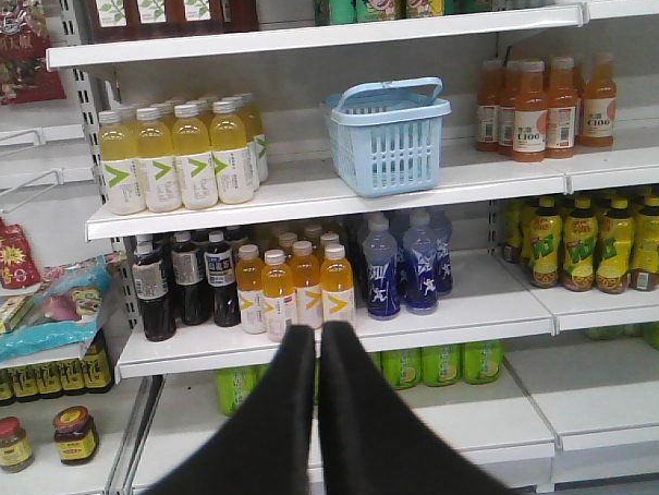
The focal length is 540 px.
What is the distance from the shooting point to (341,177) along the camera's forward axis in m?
1.08

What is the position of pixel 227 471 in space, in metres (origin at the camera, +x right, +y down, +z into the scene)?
(-0.014, 0.029, 0.072)

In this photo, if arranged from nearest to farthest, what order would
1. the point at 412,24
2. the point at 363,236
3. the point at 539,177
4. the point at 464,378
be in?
the point at 412,24, the point at 539,177, the point at 363,236, the point at 464,378

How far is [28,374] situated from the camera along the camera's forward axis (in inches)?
53.35

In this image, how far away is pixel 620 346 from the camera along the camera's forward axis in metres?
1.43

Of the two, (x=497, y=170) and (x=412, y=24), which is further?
(x=497, y=170)

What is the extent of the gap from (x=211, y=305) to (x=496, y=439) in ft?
2.20

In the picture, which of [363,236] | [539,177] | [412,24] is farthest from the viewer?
[363,236]

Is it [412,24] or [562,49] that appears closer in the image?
[412,24]

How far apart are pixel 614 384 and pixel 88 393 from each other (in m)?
1.29

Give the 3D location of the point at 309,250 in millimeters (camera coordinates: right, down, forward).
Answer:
(-40, 6, 1082)

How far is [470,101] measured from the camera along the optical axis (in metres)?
1.29

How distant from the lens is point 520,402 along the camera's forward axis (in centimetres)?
126.7

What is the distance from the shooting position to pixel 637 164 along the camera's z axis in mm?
1034

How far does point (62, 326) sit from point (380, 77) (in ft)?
2.83

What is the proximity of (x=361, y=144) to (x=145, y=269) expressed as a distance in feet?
1.65

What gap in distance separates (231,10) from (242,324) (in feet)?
2.14

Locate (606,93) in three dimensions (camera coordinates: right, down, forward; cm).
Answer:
(58.1, -32.5, 114.2)

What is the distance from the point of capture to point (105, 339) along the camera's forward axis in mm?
1419

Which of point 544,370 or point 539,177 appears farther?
point 544,370

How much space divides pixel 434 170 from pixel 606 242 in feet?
1.49

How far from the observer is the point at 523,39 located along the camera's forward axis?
125.2 cm

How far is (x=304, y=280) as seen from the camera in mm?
1083
